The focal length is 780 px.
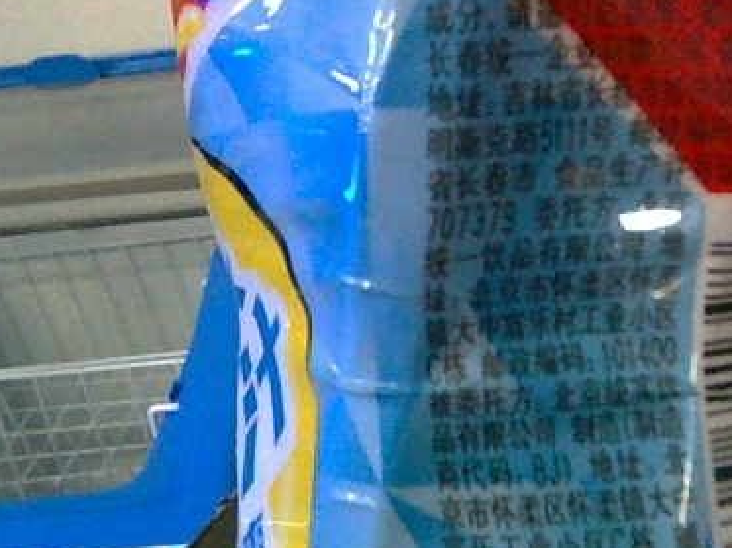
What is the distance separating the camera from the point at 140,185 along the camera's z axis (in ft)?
1.958

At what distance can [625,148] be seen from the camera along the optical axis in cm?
5.6

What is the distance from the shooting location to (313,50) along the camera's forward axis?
57 mm

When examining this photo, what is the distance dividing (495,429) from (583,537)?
1.0 centimetres

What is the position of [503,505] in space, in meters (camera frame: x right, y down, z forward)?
(0.010, 0.017, 0.058)

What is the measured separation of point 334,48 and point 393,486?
0.032m

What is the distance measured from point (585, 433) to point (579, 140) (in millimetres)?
22

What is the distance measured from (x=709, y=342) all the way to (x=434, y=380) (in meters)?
0.021

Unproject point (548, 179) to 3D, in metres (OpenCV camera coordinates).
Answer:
(0.013, -0.007, 0.056)

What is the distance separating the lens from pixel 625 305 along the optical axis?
57 mm

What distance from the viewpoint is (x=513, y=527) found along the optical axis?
0.189 feet

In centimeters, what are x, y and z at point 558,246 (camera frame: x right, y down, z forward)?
(1.4, -0.2, 5.7)

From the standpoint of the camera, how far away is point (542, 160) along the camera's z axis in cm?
5.6

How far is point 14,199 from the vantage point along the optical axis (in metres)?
0.599

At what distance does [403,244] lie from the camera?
5.7 cm

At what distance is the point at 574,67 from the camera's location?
5.5 cm
